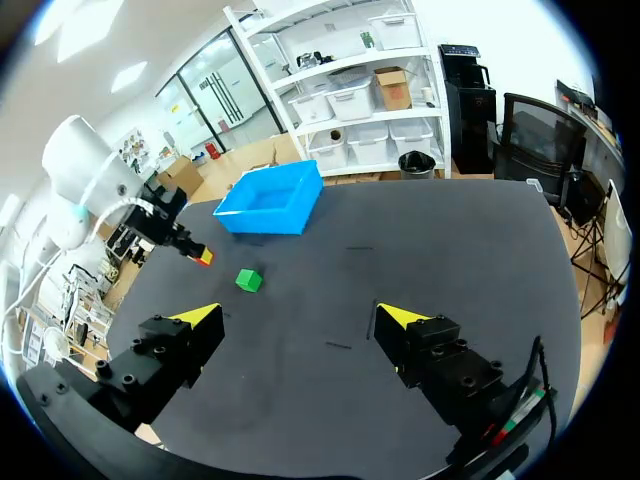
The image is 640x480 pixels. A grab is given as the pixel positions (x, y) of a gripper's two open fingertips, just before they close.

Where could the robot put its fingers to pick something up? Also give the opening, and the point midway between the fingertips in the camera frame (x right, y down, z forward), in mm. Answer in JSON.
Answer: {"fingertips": [[248, 299], [252, 268]], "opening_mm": 67, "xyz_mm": [-105, 91, 370]}

